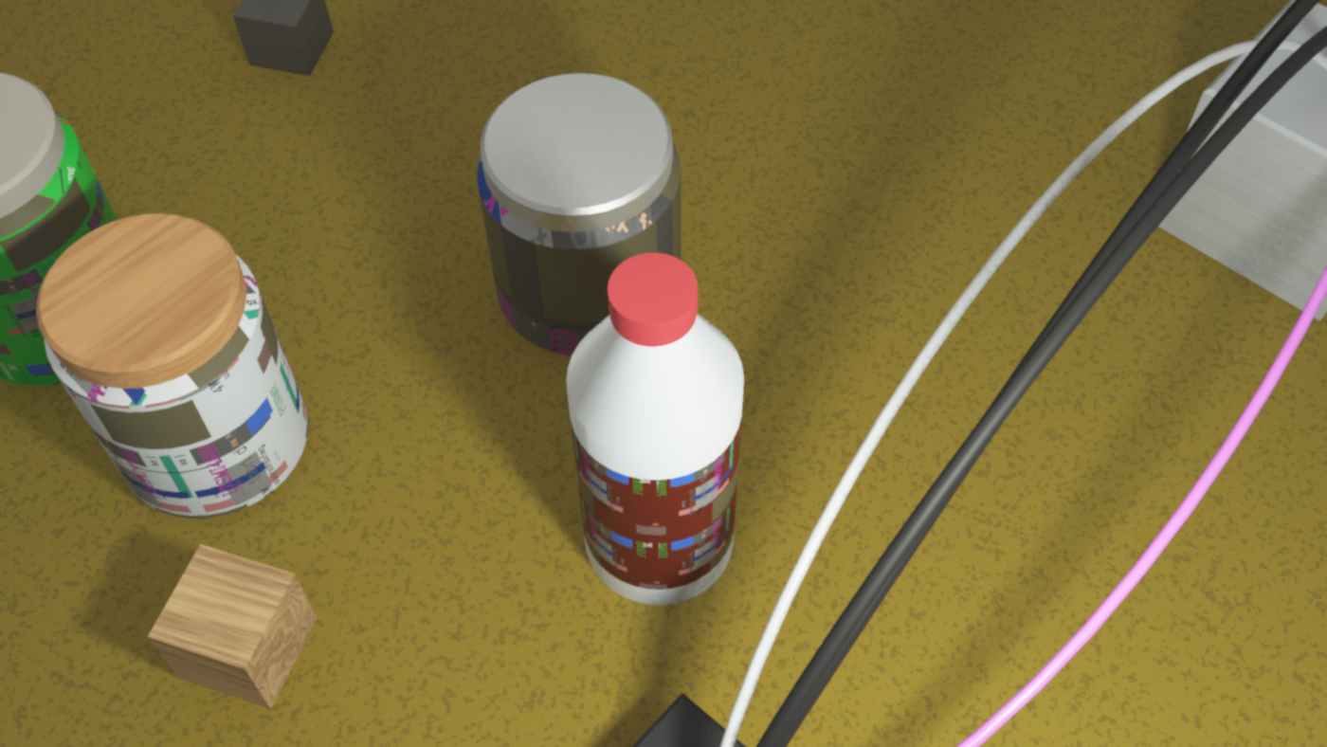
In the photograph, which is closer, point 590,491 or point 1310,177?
point 590,491

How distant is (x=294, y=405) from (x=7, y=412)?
0.148 meters

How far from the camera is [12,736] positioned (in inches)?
22.78

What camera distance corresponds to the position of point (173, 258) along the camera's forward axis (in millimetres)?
566

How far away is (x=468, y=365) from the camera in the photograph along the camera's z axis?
67.8cm

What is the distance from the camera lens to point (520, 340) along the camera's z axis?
686 mm

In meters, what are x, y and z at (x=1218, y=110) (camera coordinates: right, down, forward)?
(0.189, -0.090, 0.488)

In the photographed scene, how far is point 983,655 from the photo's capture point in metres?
0.594

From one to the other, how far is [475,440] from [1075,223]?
0.321m

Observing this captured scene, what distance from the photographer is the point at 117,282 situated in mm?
559

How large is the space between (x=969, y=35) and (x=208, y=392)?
467 mm

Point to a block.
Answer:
(234, 626)

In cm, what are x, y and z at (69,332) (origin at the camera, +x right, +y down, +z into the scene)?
(-22.7, -1.6, 54.6)

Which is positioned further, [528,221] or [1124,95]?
[1124,95]

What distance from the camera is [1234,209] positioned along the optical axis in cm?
67.8

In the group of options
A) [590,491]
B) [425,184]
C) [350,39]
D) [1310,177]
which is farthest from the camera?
[350,39]

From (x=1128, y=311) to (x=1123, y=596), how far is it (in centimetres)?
24.1

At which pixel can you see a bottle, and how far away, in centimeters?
(656,435), 50.1 centimeters

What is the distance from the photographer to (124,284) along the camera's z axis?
0.559 metres
